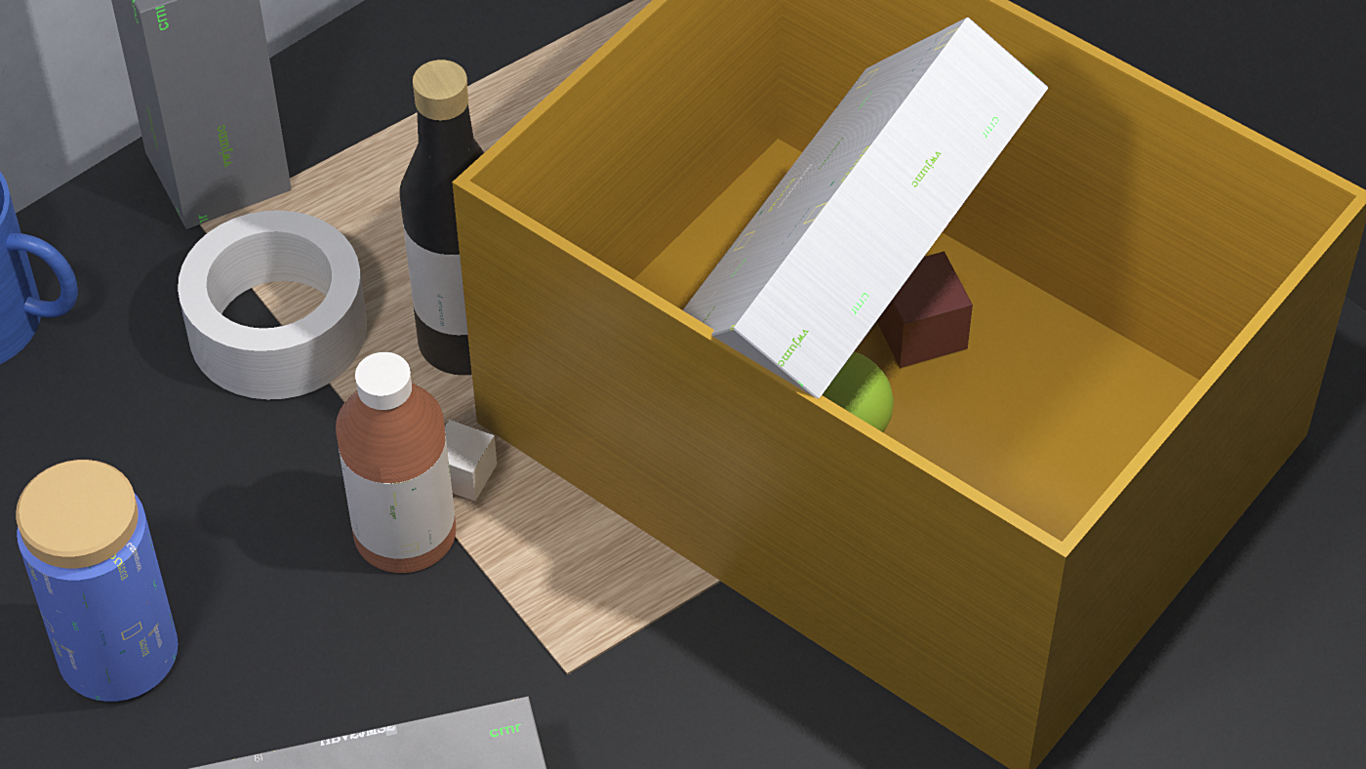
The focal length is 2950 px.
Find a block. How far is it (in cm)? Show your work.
Position in the image: (928, 313)
Edge pixels: (883, 333), (965, 292)
Span in the image = √((965 − 883)² + (333 − 292)²) = 92 px
Physical span ≈ 5.7 cm
Depth = focal length × physical span ÷ span in the image = 2950 × 5.7 ÷ 92 = 182.8 cm
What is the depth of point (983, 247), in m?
1.847
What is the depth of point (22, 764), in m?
1.641
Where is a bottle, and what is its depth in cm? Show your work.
Position in the image: (395, 467)
Edge pixels: (342, 469), (447, 454)
Span in the image = √((447 − 342)² + (469 − 454)²) = 106 px
Physical span ≈ 5.9 cm
Depth = focal length × physical span ÷ span in the image = 2950 × 5.9 ÷ 106 = 164.2 cm
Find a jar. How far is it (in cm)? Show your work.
Position in the image: (97, 580)
Edge pixels: (36, 599), (156, 562)
Span in the image = √((156 − 36)² + (599 − 562)²) = 126 px
Physical span ≈ 6.7 cm
Depth = focal length × physical span ÷ span in the image = 2950 × 6.7 ÷ 126 = 156.9 cm
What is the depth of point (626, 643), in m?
1.687
